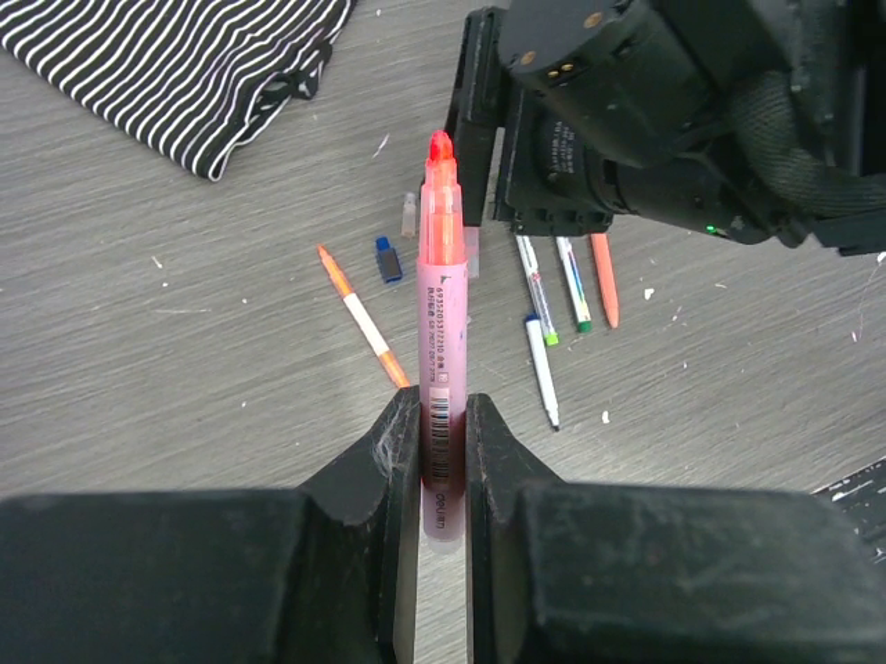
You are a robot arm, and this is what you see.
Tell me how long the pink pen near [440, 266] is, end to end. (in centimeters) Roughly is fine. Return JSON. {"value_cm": 9}
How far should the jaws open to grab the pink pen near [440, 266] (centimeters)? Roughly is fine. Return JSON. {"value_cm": 1}
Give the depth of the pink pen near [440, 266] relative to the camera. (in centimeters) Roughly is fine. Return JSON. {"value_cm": 11}
